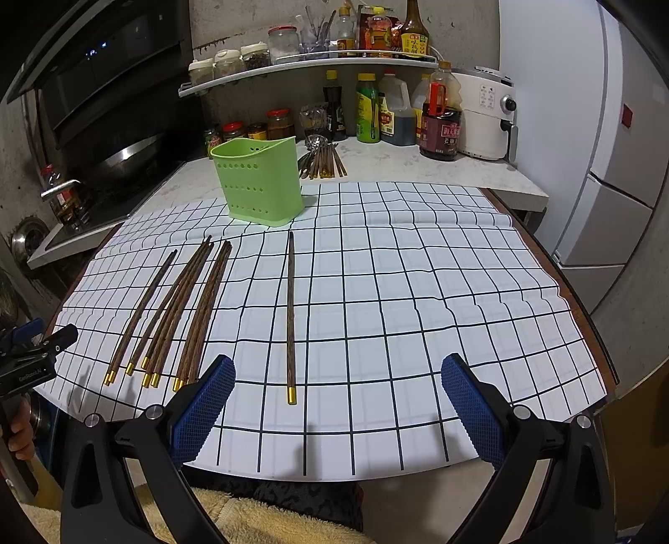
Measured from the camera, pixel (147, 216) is 50.7 centimetres away.
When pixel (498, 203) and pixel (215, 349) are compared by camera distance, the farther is pixel (498, 203).
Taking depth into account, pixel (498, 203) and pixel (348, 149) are 45.1 centimetres apart.
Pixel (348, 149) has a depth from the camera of 68.7 centimetres.
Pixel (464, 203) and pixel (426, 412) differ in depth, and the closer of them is pixel (426, 412).
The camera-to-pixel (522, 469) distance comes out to 3.9 centimetres.
